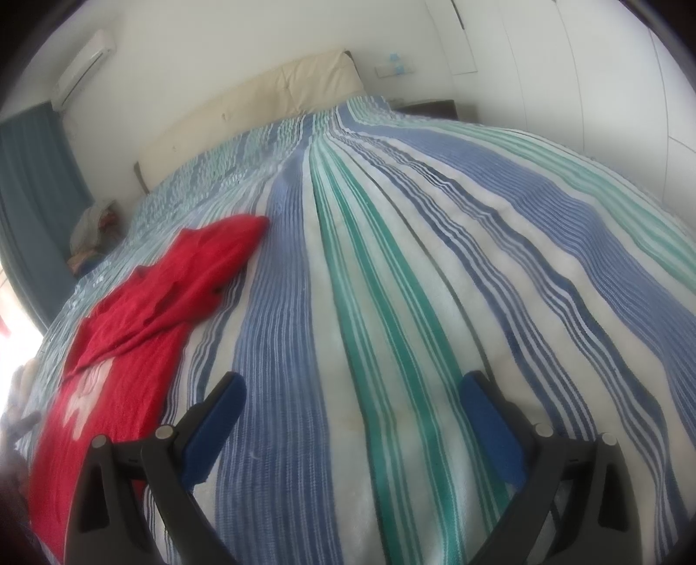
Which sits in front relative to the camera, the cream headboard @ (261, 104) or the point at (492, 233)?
The point at (492, 233).
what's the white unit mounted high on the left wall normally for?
cooling the room's air
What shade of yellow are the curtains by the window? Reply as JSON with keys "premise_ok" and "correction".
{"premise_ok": false, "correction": "the curtains are blue-green, not yellow"}
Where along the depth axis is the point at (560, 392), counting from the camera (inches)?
About 2.6 in.
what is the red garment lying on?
the striped bedspread
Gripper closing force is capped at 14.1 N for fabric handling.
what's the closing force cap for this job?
14.1 N
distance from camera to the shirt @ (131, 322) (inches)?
About 8.6 in.
